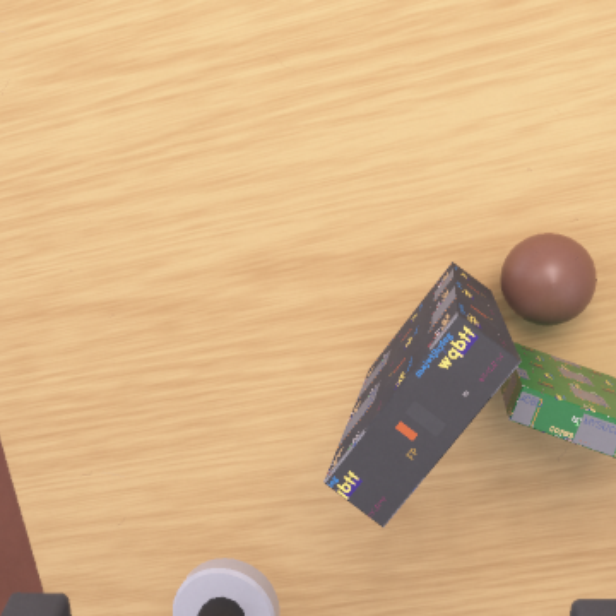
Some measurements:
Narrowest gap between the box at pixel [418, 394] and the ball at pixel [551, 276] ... 0.7cm
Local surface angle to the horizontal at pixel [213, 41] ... 0°
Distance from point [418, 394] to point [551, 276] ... 19.7cm
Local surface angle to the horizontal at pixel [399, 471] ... 0°
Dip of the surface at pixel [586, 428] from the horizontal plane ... 0°
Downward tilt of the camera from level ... 76°
